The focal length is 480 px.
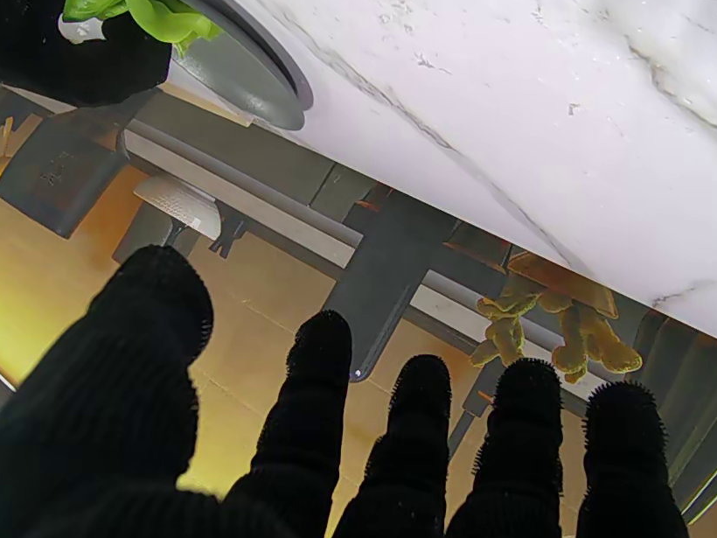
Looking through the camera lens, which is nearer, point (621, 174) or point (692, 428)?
point (621, 174)

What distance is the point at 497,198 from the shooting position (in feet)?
1.285

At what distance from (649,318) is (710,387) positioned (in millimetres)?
76

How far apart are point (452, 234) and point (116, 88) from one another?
0.333m

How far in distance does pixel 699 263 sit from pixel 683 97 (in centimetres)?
15.3

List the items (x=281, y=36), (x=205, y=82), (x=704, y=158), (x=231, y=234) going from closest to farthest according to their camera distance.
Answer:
(x=704, y=158), (x=281, y=36), (x=205, y=82), (x=231, y=234)

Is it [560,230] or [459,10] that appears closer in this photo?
[459,10]

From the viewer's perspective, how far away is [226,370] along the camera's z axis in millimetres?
575

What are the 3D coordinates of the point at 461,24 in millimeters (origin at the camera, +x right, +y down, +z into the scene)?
(49, -114, 228)

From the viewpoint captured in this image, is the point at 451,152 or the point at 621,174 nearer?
the point at 621,174

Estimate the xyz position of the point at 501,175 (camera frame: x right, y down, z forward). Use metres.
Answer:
(0.105, -0.068, 0.349)

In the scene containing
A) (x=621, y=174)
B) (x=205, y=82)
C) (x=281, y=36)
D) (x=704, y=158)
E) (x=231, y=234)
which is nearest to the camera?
(x=704, y=158)

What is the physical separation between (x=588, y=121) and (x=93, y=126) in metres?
0.730

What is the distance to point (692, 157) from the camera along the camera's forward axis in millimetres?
213

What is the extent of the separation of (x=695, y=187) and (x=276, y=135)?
1.654ft

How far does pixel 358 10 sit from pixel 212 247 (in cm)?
41.7

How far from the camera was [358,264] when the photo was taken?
0.551 meters

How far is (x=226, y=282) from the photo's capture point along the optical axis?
0.603 metres

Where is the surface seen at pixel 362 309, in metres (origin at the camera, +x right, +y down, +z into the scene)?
(0.005, 0.046, 0.536)

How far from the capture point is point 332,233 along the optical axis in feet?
1.880

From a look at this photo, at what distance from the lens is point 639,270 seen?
356 millimetres

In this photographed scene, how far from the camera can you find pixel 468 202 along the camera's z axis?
0.444 m

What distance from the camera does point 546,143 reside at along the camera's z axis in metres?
0.275
